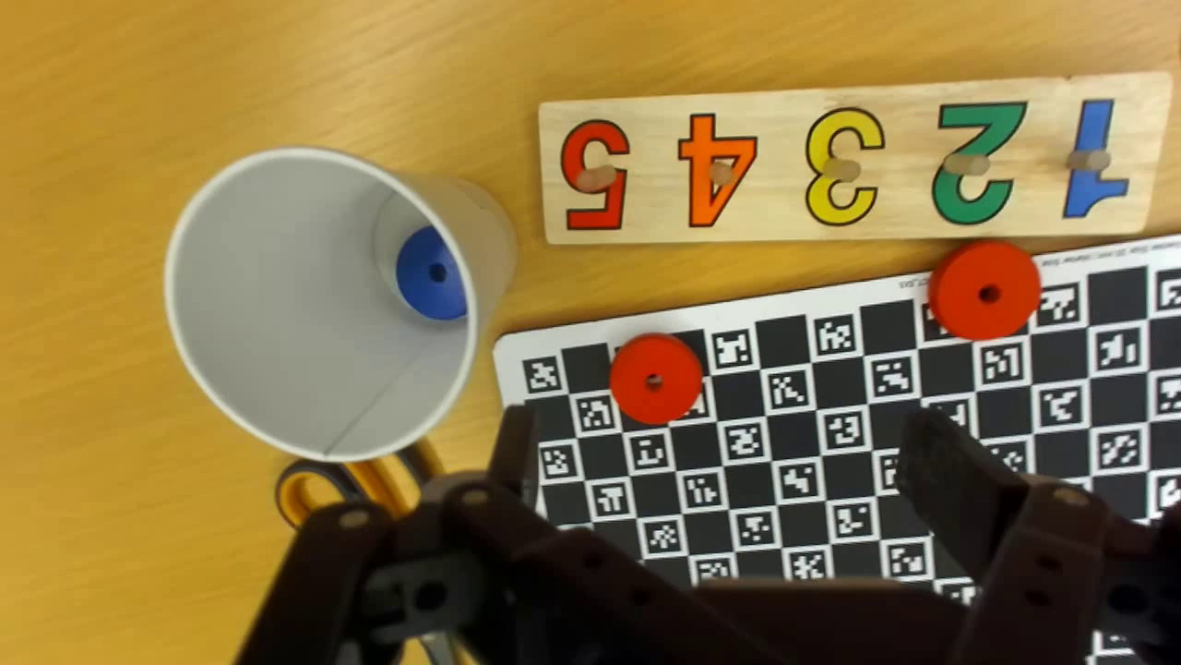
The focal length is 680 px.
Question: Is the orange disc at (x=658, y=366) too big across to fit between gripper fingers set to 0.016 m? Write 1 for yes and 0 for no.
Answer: 1

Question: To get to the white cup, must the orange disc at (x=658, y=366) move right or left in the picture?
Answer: left

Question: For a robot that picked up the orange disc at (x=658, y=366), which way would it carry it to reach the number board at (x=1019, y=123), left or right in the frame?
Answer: right

